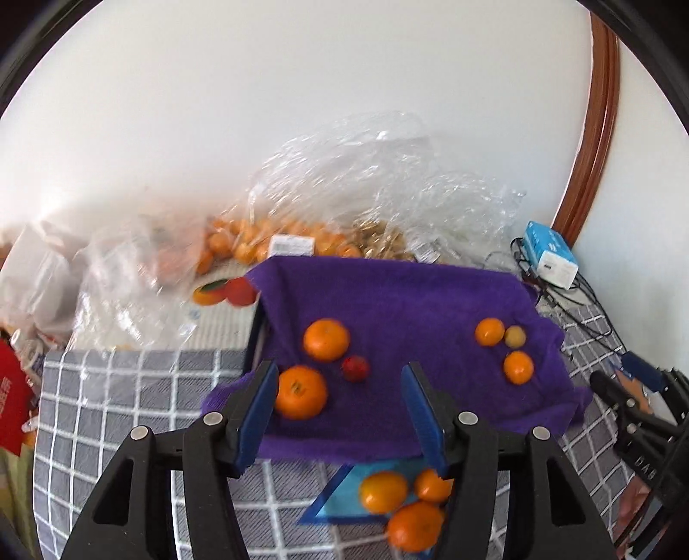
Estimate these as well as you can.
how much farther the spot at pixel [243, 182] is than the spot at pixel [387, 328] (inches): 3
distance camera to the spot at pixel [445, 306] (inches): 12
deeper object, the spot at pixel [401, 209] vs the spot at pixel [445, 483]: spot at pixel [401, 209]
